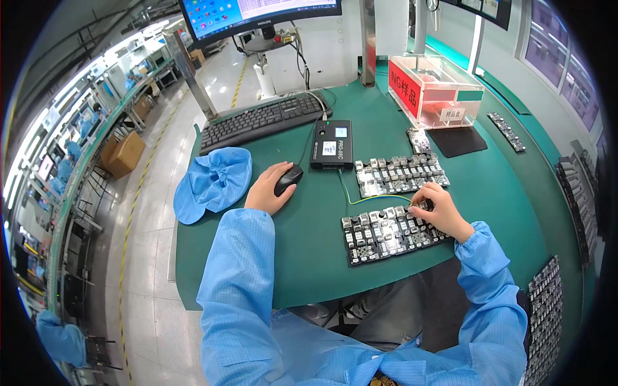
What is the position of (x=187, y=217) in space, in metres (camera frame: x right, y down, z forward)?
(-0.315, 0.070, 0.454)

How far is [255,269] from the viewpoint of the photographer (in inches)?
13.32

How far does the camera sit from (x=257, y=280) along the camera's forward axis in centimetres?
32.9

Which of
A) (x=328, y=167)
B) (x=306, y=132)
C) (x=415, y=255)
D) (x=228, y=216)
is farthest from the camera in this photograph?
(x=306, y=132)

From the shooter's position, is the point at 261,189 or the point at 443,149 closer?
the point at 261,189

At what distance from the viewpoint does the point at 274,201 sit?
1.341ft

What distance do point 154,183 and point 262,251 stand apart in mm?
1970

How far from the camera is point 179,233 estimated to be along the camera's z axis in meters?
0.438

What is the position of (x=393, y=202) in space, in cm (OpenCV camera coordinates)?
(18.1, 2.3, 38.9)

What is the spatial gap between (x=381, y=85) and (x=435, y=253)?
2.226 ft

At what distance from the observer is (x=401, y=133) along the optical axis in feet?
1.657

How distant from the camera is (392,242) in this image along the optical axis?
0.346 m

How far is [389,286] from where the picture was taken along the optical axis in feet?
1.996

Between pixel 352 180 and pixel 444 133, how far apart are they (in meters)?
0.369

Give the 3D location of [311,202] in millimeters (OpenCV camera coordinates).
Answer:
(9, 24, 438)

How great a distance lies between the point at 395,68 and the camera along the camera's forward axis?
52.1cm

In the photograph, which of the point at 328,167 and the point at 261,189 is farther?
the point at 328,167

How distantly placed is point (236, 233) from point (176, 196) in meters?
0.264

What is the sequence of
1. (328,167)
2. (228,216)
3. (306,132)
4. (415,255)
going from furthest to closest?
(306,132) > (328,167) > (228,216) > (415,255)

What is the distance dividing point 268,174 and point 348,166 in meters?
0.180

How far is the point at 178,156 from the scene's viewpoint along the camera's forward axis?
1.846 meters

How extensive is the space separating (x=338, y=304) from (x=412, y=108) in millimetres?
919
